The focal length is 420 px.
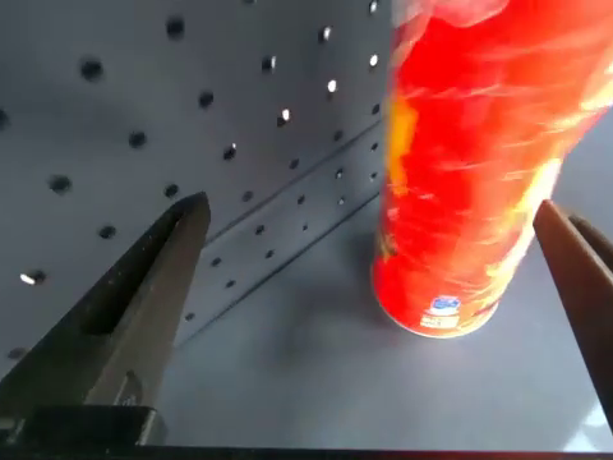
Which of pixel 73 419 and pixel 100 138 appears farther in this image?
pixel 100 138

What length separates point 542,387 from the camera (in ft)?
0.619

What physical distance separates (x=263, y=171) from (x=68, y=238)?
0.241 feet

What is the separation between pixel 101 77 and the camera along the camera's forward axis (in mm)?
115

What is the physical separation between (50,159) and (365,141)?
0.137 metres

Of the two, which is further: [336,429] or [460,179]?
[336,429]

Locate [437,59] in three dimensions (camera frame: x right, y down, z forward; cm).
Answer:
(3.0, -3.9, 9.4)

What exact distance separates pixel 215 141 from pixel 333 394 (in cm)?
12.4

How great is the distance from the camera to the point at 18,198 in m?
0.120

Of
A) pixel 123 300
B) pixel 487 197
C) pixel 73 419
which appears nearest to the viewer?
pixel 73 419

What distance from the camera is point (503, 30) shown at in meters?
0.081

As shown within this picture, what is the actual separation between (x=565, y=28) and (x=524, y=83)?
0.042ft

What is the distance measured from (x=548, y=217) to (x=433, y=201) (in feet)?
0.105

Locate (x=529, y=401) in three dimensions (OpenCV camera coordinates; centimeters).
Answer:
(10.3, 7.9, 18.5)

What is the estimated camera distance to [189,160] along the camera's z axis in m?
0.149

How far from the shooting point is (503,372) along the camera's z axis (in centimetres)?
19.5

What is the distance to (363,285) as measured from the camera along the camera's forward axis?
0.736ft

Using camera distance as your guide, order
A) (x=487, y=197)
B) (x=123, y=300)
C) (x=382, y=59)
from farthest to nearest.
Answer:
(x=382, y=59), (x=487, y=197), (x=123, y=300)

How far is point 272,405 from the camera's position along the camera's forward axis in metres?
0.194

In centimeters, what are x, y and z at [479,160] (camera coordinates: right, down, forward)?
(4.5, -1.8, 10.7)

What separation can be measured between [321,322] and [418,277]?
72 millimetres

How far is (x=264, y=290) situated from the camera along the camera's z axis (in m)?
0.227

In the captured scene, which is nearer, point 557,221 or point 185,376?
point 557,221
